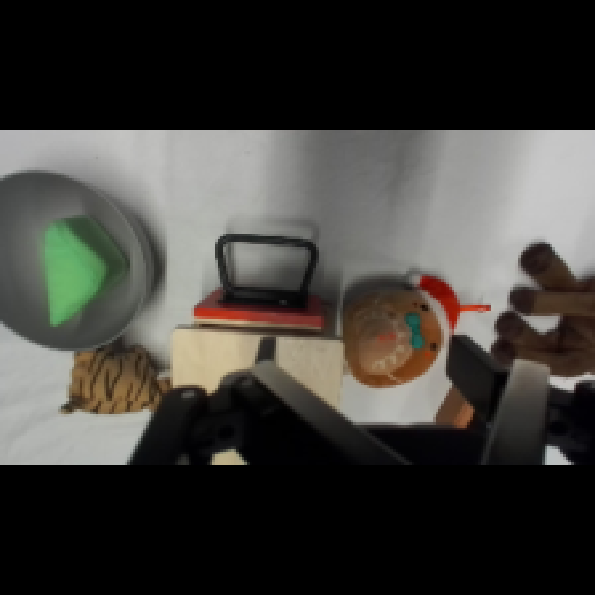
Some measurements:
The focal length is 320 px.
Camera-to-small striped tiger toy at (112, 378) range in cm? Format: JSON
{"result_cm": 33.9}
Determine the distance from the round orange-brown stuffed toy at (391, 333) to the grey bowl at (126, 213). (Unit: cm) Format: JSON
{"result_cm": 28.6}
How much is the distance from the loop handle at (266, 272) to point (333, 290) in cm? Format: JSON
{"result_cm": 8.2}
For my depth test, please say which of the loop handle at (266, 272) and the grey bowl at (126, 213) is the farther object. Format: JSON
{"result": "loop handle"}
